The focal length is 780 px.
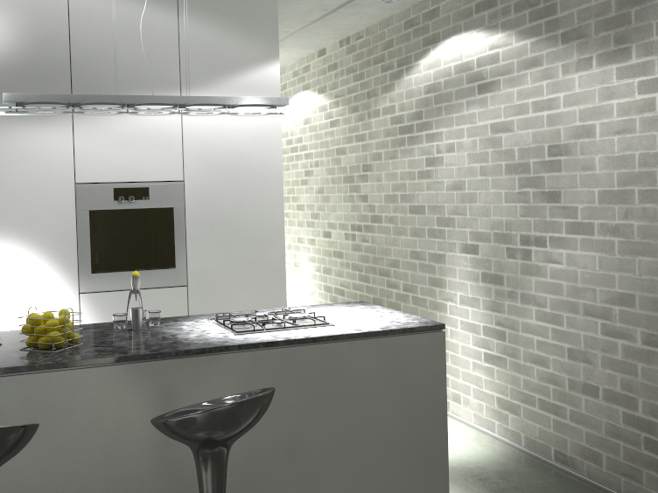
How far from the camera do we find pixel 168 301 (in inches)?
201

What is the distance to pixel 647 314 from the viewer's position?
3901 mm

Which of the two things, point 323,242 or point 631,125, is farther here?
point 323,242

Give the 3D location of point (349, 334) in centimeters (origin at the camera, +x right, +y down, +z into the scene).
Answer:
(9, 39, 352)

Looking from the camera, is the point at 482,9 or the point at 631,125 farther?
the point at 482,9

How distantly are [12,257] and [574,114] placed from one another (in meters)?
3.40

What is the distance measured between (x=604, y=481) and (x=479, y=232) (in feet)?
5.52

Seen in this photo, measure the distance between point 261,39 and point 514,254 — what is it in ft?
7.23

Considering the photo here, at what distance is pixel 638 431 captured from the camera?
13.2 feet

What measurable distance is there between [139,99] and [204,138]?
141 centimetres

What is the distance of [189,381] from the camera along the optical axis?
10.6 feet

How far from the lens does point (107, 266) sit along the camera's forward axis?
492 cm

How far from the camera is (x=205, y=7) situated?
5078 mm

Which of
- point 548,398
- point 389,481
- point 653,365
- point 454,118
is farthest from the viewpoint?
point 454,118

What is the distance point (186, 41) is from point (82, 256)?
61.6 inches

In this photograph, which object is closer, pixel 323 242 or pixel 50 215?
pixel 50 215

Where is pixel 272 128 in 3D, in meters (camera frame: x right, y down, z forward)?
(-0.39, -0.81, 5.31)

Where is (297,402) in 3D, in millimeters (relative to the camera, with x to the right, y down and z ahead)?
(-138, 684, 3436)

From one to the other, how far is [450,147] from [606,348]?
1853 millimetres

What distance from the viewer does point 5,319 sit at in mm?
4696

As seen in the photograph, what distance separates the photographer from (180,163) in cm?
507

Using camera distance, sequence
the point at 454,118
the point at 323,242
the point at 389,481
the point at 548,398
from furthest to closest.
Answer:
the point at 323,242 > the point at 454,118 > the point at 548,398 > the point at 389,481

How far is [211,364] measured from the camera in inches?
129
